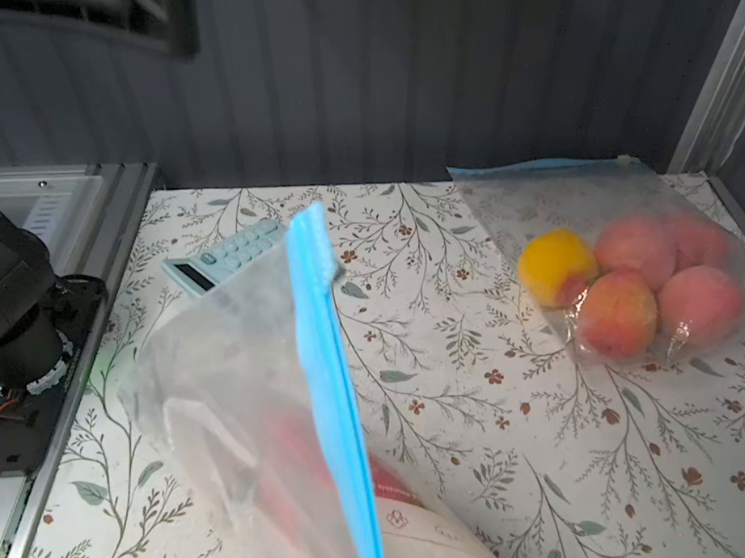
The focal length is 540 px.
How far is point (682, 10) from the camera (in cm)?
61.9
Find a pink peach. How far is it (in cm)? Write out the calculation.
Location: (701, 294)
Opposite edges: (695, 266), (708, 345)
Span in pixels = sqrt((708 - 695)**2 + (345 - 266)**2) = 80 px
Real span ~ 6.8 cm
Depth = focal length * real span / span in pixels = 540 * 6.8 / 80 = 45.9 cm
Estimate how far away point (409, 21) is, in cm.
60.8
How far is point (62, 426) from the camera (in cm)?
47.1
